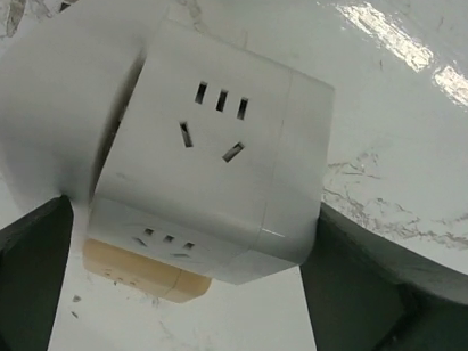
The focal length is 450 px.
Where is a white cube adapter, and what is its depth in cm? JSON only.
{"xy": [188, 140], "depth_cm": 12.4}
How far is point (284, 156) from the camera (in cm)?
12.8
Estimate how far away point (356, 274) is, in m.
0.093
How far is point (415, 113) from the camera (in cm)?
24.0
